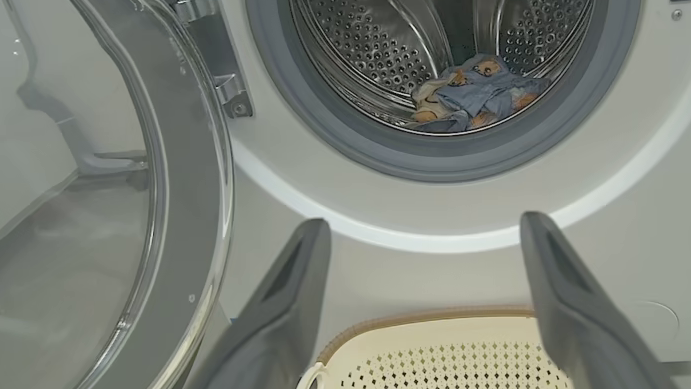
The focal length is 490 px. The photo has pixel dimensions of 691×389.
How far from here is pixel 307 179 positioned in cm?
50.6

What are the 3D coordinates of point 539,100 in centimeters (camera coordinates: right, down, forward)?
(17.6, -8.6, 42.4)

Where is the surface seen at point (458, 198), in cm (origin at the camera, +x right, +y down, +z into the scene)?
(11.6, 0.4, 49.0)

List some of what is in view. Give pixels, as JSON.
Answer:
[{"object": "clothes", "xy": [474, 93]}, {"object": "grey gasket", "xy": [624, 40]}]

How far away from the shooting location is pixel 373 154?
0.483 m

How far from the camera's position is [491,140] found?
1.496ft

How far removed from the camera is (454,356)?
0.519 metres

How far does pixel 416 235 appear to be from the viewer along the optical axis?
0.510m

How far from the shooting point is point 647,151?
1.347 ft

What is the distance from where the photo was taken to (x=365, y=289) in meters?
0.536

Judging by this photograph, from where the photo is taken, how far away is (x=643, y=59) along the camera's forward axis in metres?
0.374
